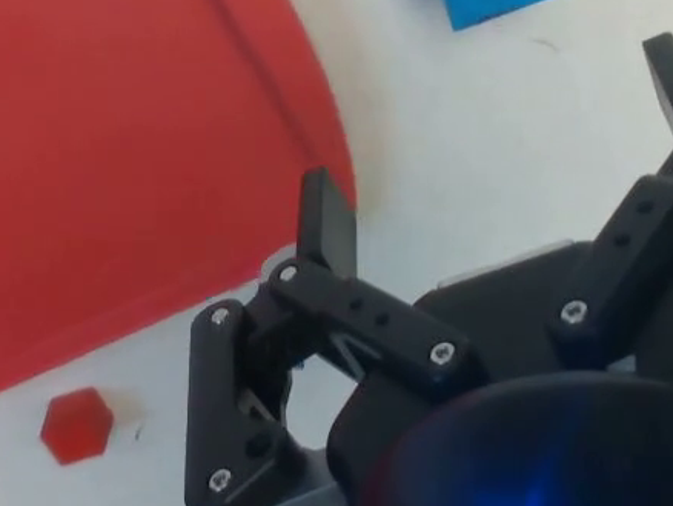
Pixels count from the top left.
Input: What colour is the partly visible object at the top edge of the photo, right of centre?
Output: The object at the top edge is blue.
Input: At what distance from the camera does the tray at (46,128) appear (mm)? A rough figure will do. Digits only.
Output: 458
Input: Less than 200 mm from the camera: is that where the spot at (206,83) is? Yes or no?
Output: No
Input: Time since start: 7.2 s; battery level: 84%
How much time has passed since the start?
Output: 7.2 s
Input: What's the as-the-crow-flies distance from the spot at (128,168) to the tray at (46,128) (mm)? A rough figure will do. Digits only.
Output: 42
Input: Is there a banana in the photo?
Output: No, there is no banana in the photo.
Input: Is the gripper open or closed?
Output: It is open.
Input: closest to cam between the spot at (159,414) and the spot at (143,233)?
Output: spot at (143,233)
